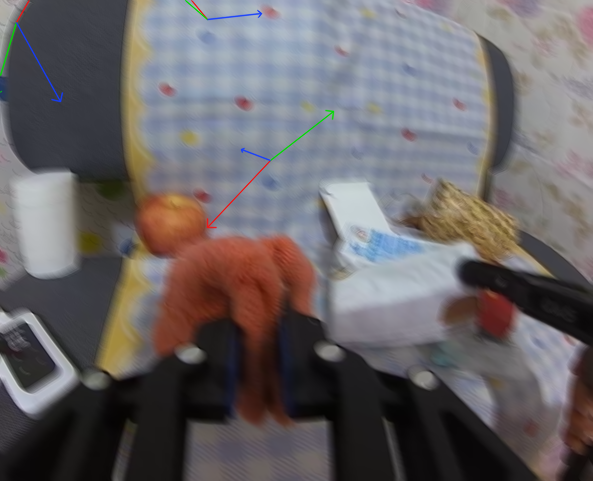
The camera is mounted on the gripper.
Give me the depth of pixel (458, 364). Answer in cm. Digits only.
21.6
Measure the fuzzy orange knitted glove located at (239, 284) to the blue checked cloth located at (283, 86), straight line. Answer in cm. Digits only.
27.1
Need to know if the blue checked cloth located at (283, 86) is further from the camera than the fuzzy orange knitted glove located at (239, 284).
Yes.
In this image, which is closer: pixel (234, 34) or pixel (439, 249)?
pixel (439, 249)
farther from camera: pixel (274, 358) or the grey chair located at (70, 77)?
grey chair located at (70, 77)
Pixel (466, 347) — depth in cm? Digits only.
23.1
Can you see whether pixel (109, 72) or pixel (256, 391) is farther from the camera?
pixel (109, 72)
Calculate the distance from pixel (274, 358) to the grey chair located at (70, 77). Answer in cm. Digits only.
34.5
